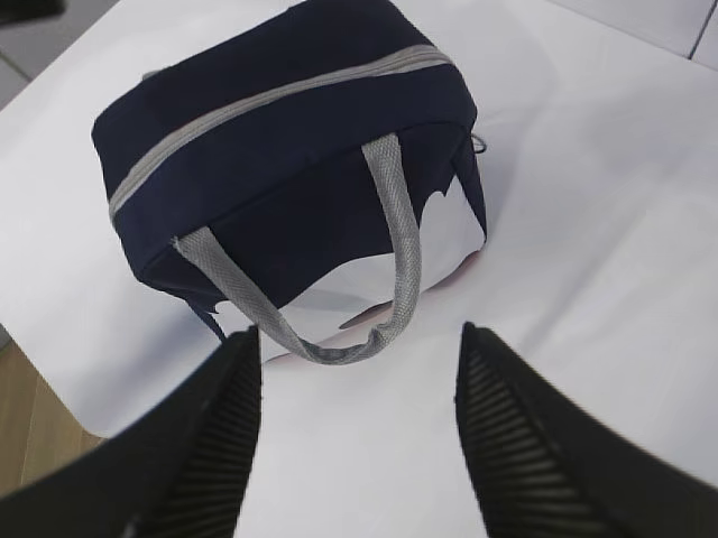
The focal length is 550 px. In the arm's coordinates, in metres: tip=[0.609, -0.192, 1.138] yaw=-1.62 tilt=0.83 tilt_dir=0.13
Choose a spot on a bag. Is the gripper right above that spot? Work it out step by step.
Bag: at (277, 161)
Spot straight below the gripper: (434, 439)
Offset right in the picture ≈ -0.060 m
Offset up in the picture ≈ 0.125 m
Picture right, in the arm's axes = (cos(yaw), sin(yaw)) = (cos(-1.62), sin(-1.62)) = (-0.049, -0.999)
Picture up, in the arm's axes = (-sin(yaw), cos(yaw)) = (0.999, -0.049)
Move = offset right · picture right + offset up · picture up = -0.060 · (-0.049, -0.999) + 0.125 · (0.999, -0.049) = (0.128, 0.054) m
Goal = tip + move = (0.609, -0.192) + (0.128, 0.054) = (0.737, -0.138) m
Distance to move = √(0.128² + 0.054²) = 0.139 m
Lined up (within 0.02 m)? 0.139 ≥ 0.02, so no
